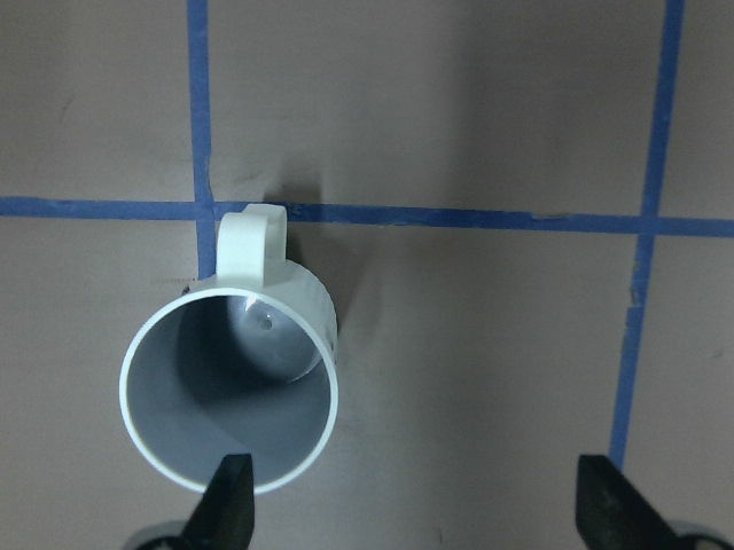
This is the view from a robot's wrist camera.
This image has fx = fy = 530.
Input: Distance from camera: which is greater, the spot at x=151, y=38 or the spot at x=541, y=481?
a: the spot at x=151, y=38
b: the spot at x=541, y=481
Output: b
Input: Using depth, how far is the spot at x=151, y=38 from the spot at x=227, y=287?
a: 2.9 in
b: 5.2 in
Output: b
Input: Given 7 in, is the spot at x=310, y=136 nearer the camera than that?
a: No
b: Yes
Output: a
Input: What depth does the camera see the spot at x=52, y=315 at?
a: 10.3 in
b: 5.7 in
c: 34.6 in
d: 18.9 in
Output: a
Input: What is the depth value of the spot at x=227, y=287?
a: 10.3 in
b: 7.2 in
c: 5.1 in
d: 3.6 in
Output: b
Input: What is the depth value of the spot at x=301, y=512?
a: 23.4 in
b: 11.5 in
Output: b
Input: what is distance between the spot at x=145, y=528 and the spot at x=52, y=315
a: 5.0 in
b: 3.3 in
Output: a
